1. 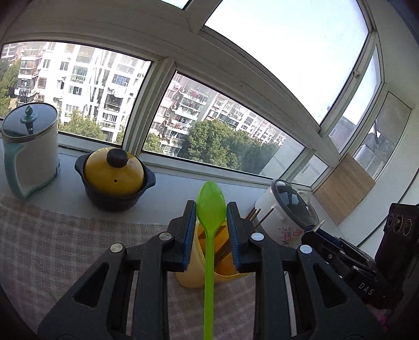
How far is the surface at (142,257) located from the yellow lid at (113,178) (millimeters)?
272 millimetres
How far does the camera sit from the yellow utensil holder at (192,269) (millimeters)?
226 millimetres
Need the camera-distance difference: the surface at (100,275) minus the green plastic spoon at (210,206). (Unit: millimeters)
-71 millimetres
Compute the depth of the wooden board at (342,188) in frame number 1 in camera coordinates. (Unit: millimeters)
1107 millimetres
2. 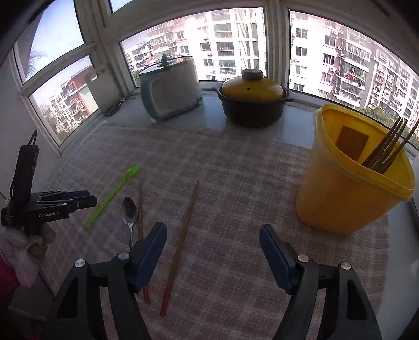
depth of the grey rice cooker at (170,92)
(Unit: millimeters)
366 millimetres
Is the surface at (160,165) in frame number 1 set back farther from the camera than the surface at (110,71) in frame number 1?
yes
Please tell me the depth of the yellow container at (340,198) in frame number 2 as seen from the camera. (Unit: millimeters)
122 millimetres
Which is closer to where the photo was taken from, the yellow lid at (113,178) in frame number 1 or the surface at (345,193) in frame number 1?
the yellow lid at (113,178) in frame number 1
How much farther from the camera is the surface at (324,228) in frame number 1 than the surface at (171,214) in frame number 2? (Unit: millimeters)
646 millimetres
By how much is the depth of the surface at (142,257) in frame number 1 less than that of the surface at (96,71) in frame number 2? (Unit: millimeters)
395 millimetres
